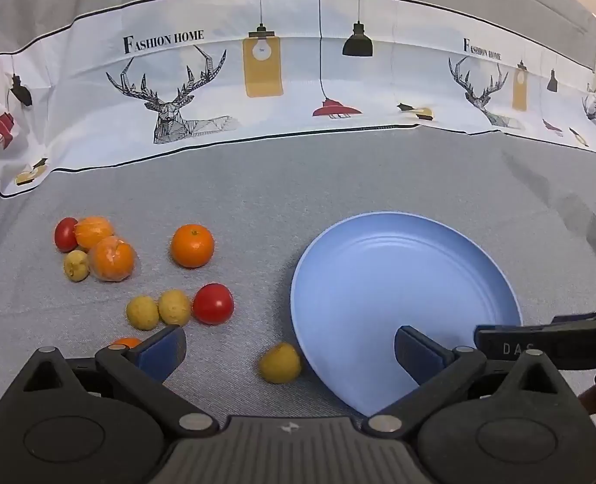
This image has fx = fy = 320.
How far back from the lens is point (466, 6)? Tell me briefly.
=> Roughly 0.457 m.
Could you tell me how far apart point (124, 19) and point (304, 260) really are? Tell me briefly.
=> Around 0.450 m.
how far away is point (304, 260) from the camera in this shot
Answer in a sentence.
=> I'd say 0.250 m.
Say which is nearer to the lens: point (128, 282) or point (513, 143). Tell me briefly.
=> Going with point (128, 282).
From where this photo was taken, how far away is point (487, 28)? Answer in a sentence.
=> The camera is 0.493 m from point (487, 28).
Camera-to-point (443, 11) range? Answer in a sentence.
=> I'd estimate 0.459 m.
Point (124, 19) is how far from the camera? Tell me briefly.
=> Somewhere near 0.346 m.
